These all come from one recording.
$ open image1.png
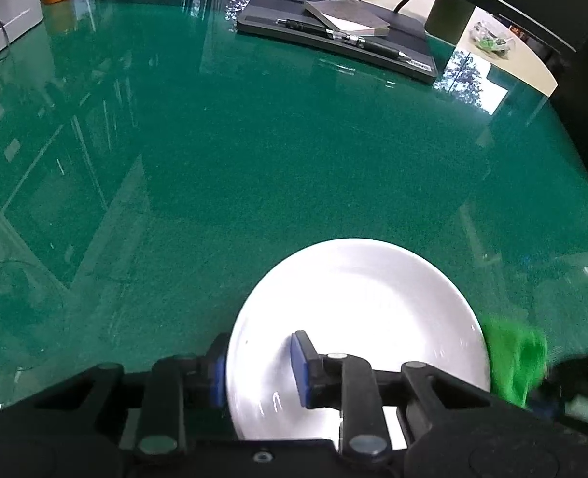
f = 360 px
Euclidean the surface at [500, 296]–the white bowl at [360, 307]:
14 cm.
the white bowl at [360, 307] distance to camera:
15 cm.
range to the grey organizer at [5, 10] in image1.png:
25 cm.
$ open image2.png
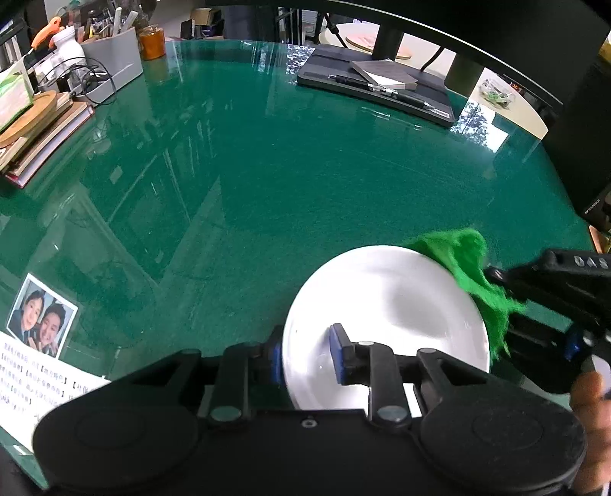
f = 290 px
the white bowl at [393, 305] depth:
14 cm.
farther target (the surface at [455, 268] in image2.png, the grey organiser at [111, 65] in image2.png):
The grey organiser at [111, 65] in image2.png.
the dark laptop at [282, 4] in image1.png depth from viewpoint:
36 cm.
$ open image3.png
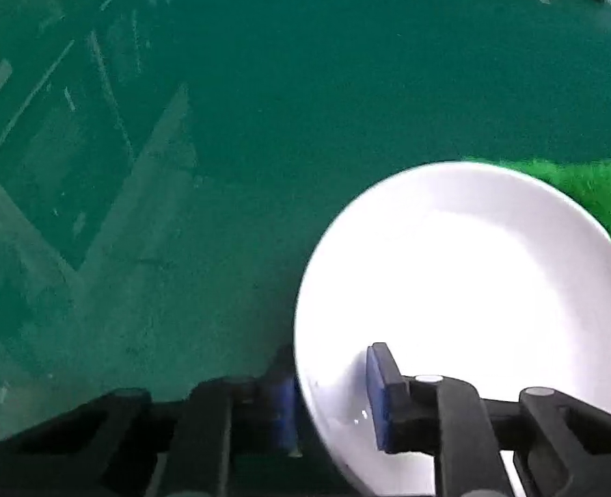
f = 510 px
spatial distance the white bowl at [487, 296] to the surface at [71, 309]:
15 cm.
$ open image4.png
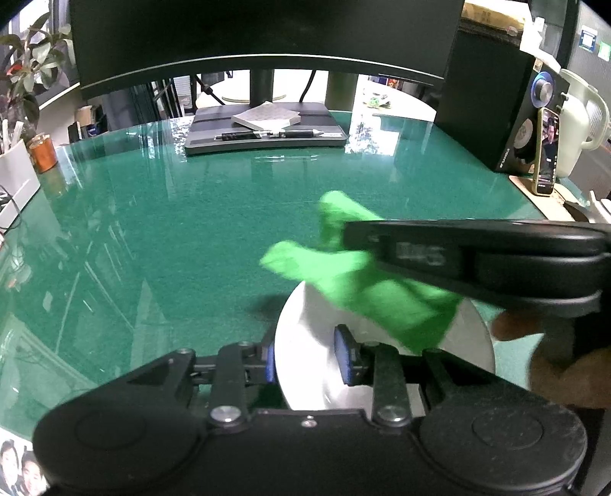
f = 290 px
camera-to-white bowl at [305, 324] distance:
14 cm.
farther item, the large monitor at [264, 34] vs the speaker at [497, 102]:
The speaker.
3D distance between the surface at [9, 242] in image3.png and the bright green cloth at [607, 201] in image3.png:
23 cm.
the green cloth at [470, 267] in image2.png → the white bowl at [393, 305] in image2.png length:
5 cm.
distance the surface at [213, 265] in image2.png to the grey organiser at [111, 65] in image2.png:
39 cm.
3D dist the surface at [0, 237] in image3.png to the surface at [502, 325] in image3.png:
20 cm.
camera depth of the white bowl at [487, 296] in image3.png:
15 cm.
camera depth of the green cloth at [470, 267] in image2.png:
14 cm.
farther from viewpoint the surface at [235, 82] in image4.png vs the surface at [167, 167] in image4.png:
The surface at [235, 82] in image4.png.
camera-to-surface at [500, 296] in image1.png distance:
22 cm.
